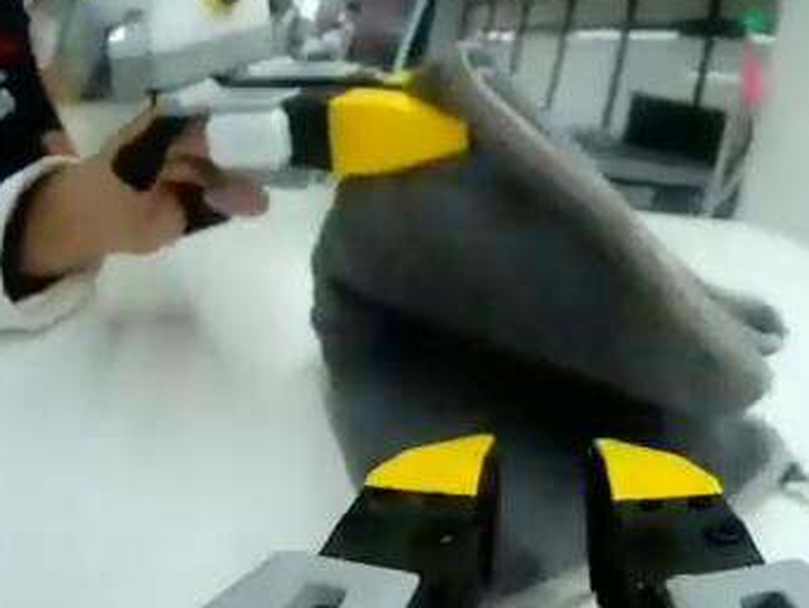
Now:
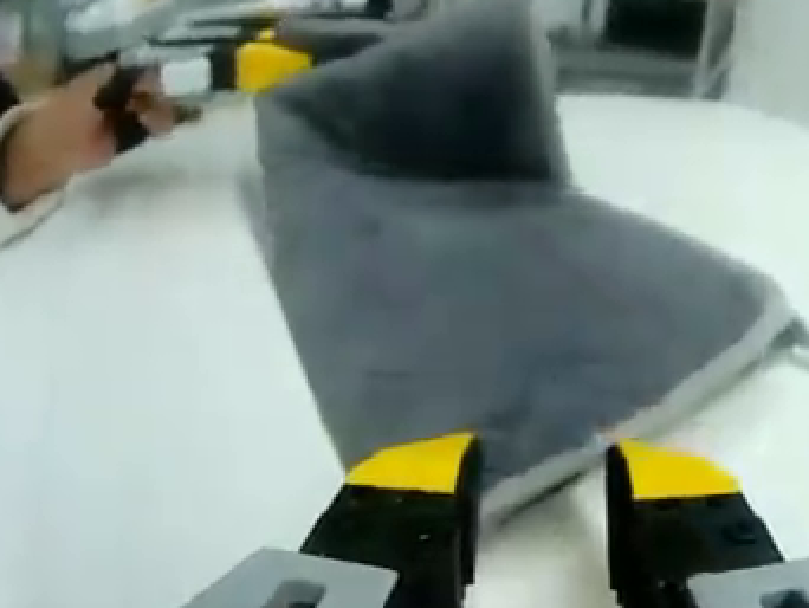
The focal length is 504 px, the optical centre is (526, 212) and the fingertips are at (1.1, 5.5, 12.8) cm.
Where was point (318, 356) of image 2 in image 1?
[352, 442]
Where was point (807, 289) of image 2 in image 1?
[805, 426]
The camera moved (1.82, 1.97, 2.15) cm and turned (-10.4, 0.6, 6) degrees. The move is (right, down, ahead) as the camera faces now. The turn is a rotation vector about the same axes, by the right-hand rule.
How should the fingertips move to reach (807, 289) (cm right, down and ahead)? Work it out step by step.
In image 1: (805, 426)
Lens distortion: too large to triangulate
Depth by eye ≈ 26.6 cm
Right of the camera ≈ 16.8 cm
Down from the camera ≈ 4.6 cm
Offset = (right, down, depth) - fingertips = (16.8, 4.6, 26.6) - (1.1, 5.5, 12.8) = (15.7, -0.9, 13.8) cm
Between the fingers? no
